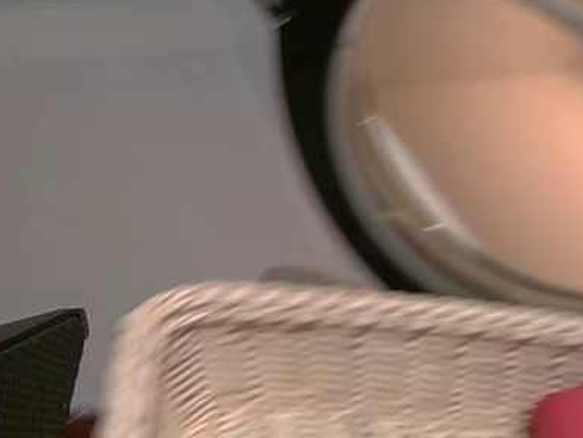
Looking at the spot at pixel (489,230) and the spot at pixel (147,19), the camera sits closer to the spot at pixel (489,230).
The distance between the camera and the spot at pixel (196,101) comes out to 115.5 cm.
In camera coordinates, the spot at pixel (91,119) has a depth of 108.9 cm.
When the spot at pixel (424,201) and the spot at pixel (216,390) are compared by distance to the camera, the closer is the spot at pixel (216,390).
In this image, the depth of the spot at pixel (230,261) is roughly 82.7 cm.
